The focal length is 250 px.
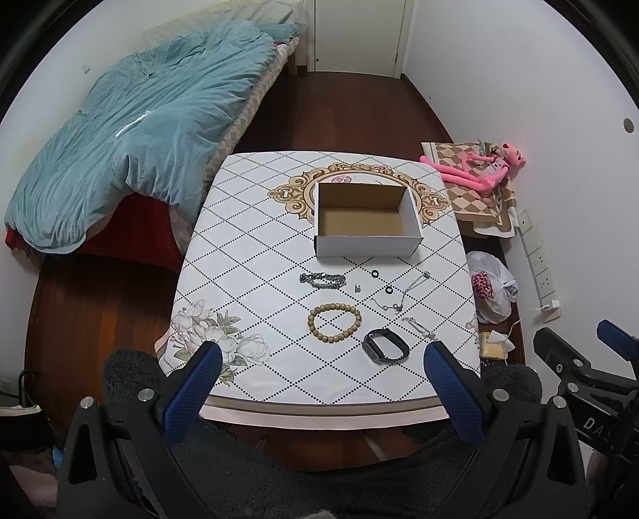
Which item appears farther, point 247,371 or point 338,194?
point 338,194

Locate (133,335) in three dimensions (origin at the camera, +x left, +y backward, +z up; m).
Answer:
(0.781, -0.775, -0.267)

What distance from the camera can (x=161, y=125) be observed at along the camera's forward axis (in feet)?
1.337

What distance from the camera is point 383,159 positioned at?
22.54 inches

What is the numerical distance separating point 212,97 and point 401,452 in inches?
49.38

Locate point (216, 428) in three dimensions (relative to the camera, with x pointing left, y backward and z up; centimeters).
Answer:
(16.1, -29.3, -24.0)

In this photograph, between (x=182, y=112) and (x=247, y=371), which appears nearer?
(x=247, y=371)

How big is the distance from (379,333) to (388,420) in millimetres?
149

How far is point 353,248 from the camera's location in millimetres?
418

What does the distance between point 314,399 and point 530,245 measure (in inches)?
37.66

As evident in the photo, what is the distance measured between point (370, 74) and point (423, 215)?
7.687 ft

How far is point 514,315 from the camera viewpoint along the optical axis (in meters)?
0.784

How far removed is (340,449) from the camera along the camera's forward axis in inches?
25.53

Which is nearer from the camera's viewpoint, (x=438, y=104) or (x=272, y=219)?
(x=272, y=219)

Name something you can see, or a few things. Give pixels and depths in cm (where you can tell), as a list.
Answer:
- table (248, 248): 45.3 cm
- open cardboard box (368, 243): 40.3 cm
- black watch band (385, 345)
- blue quilt (132, 132): 37.5 cm
- wooden bead bracelet (334, 321)
- dark chain bracelet (322, 280)

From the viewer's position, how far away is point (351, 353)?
1.231 ft

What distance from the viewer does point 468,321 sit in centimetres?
39.5

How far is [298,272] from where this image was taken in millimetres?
434
